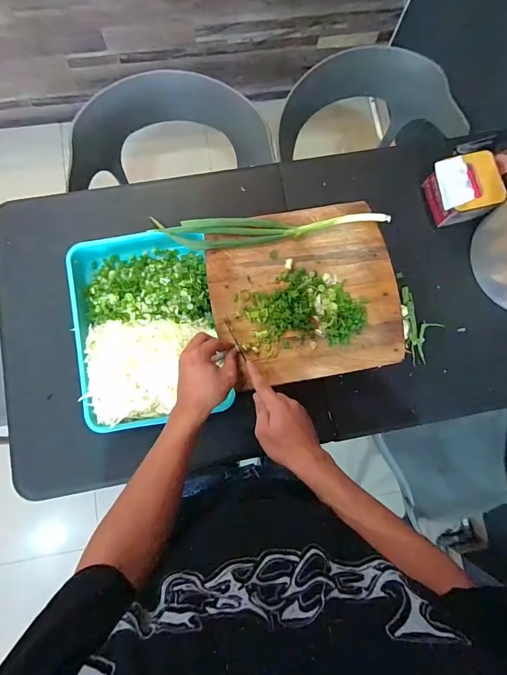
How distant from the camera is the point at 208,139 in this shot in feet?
5.113

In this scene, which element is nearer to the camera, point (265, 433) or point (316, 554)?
point (316, 554)

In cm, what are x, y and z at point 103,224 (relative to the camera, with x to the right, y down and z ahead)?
(-31.6, -23.9, 79.3)

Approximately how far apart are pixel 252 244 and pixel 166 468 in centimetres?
36.8

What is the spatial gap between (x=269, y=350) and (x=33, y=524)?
64.32 inches

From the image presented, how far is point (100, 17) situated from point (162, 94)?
0.661 metres

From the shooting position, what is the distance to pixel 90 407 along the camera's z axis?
66.7cm

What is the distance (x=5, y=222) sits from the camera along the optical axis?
724 mm

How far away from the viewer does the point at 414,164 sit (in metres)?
1.047

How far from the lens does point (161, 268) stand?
27.97 inches

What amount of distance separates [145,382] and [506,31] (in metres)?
1.310

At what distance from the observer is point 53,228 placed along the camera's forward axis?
2.506ft

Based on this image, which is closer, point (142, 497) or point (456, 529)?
point (142, 497)

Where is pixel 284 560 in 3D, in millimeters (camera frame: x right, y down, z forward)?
(27, 199, 334)

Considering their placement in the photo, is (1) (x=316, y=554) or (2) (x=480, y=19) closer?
(1) (x=316, y=554)

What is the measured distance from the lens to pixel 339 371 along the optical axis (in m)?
0.605

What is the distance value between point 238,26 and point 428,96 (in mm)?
828

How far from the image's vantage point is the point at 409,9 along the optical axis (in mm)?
1265

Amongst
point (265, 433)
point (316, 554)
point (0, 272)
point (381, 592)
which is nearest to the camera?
point (381, 592)

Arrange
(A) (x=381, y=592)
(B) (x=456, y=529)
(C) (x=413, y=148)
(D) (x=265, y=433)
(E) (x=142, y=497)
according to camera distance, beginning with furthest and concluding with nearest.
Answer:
(B) (x=456, y=529)
(C) (x=413, y=148)
(D) (x=265, y=433)
(E) (x=142, y=497)
(A) (x=381, y=592)

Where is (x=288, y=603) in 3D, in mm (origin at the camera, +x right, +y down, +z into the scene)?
(26, 201, 284)

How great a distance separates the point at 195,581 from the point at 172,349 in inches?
16.00

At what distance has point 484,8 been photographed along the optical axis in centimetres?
105.3
